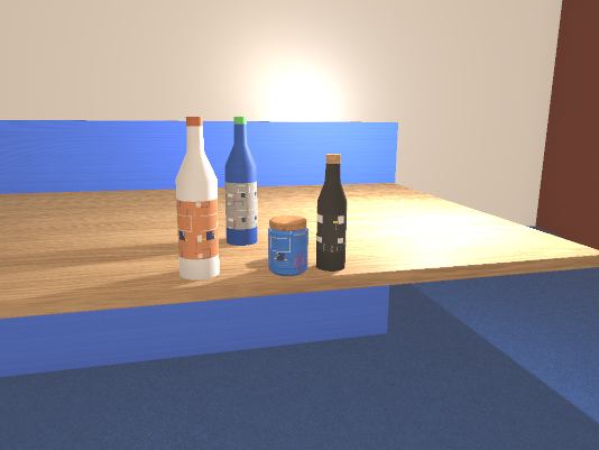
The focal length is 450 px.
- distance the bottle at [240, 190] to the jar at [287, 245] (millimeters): 250
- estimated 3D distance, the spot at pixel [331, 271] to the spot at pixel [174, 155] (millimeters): 1159
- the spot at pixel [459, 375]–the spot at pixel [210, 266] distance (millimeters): 1479
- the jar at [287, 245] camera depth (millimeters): 860
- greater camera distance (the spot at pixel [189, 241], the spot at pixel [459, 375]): spot at pixel [459, 375]
